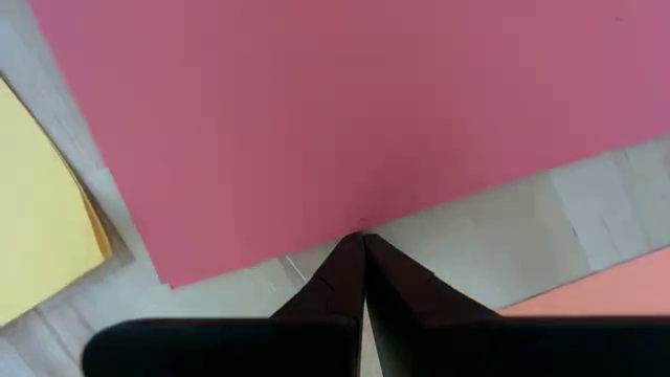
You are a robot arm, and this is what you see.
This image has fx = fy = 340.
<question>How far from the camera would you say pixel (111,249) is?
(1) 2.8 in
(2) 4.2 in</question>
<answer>(2) 4.2 in</answer>
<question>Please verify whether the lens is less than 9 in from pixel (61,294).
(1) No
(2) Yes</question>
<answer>(2) Yes</answer>
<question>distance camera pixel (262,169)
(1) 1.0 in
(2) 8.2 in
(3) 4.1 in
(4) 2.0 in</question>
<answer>(3) 4.1 in</answer>
